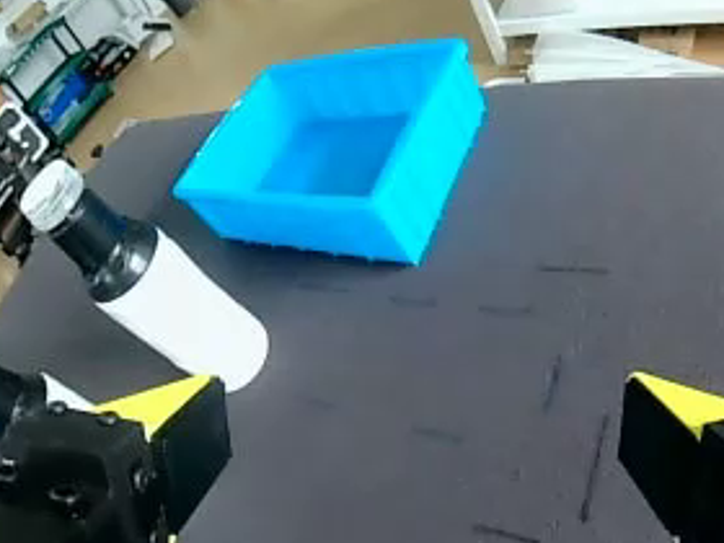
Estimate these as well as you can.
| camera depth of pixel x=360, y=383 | 34.7 cm |
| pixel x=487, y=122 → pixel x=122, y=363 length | 39.4 cm |
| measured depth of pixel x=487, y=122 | 42.2 cm |
